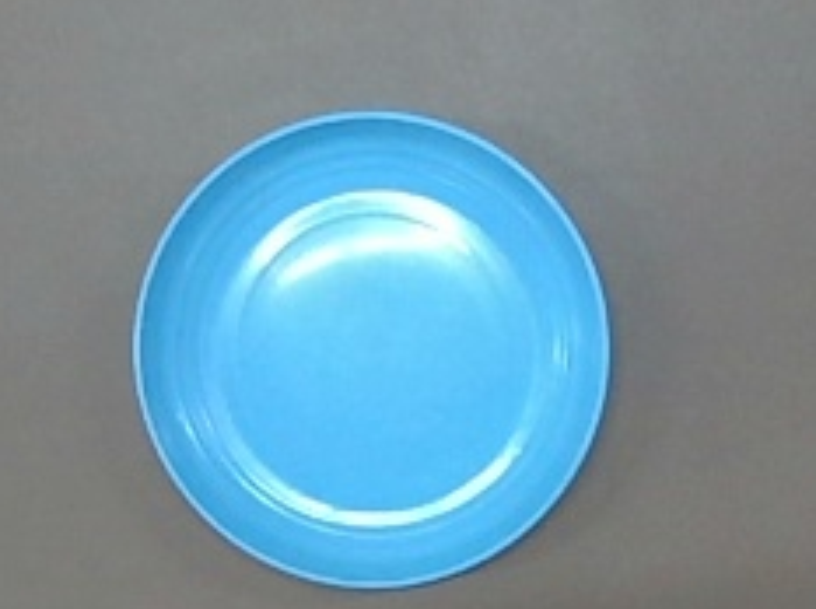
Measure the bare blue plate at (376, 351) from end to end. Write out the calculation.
True span ≈ 20.0 cm
Opposite edges: (134, 351), (611, 351)
Span in the image = 611 - 134 = 477 px
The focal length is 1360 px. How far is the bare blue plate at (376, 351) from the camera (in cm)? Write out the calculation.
Distance = focal length * true span / span in the image = 1360 * 20.0 / 477 = 57.0 cm
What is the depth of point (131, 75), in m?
0.581
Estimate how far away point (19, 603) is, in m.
0.603
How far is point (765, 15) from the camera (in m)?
0.571
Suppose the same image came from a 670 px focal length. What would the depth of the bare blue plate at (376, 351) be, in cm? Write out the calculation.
Distance = focal length * true span / span in the image = 670 * 20.0 / 477 = 28.1 cm
